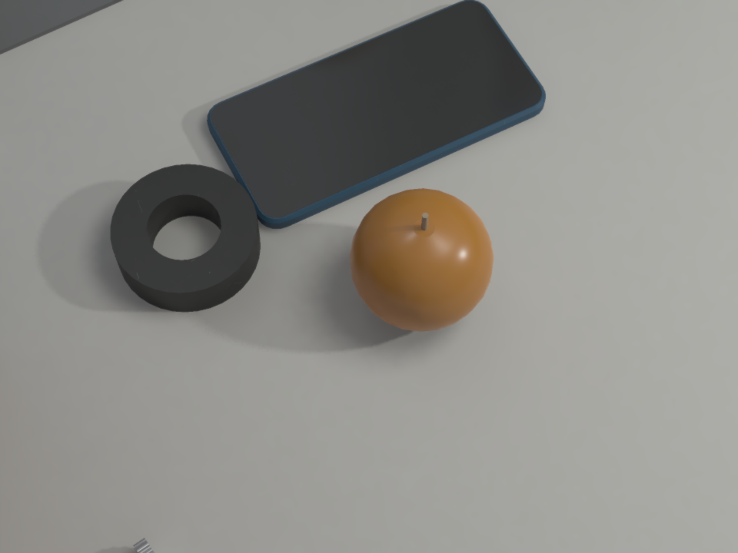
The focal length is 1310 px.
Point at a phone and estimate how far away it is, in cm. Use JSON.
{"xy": [373, 112], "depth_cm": 60.0}
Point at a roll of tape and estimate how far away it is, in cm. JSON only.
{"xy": [171, 203], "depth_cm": 57.2}
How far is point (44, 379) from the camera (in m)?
0.549
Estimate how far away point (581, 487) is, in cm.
52.9
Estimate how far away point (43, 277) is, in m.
0.571
